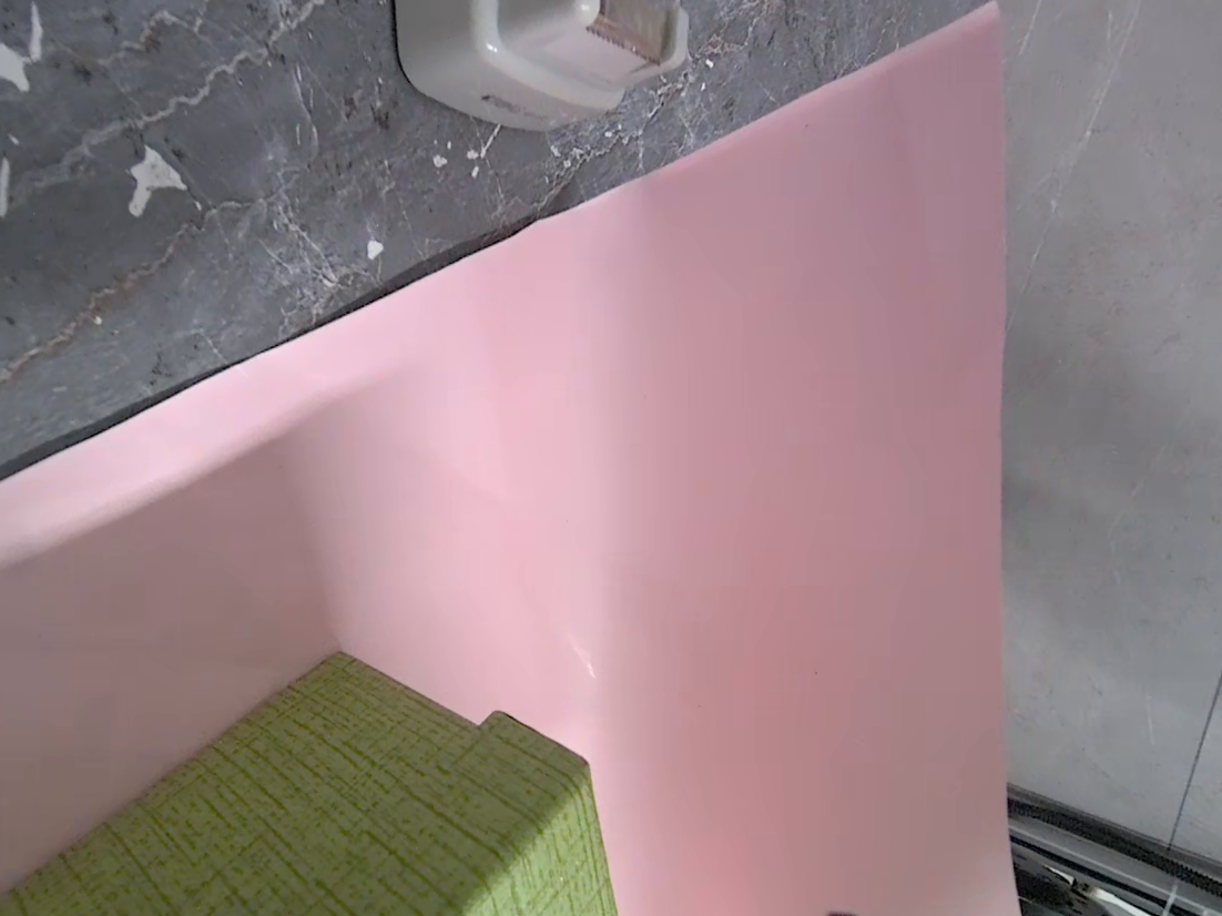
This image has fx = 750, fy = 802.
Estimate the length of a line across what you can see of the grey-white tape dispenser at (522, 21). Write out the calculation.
Real size ~ 6.0 cm
Edges: (395, 21), (686, 21)
Size in the image = 686 - 395 = 291 px
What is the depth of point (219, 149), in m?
0.136
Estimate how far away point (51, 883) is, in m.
0.132
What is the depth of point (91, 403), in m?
0.129
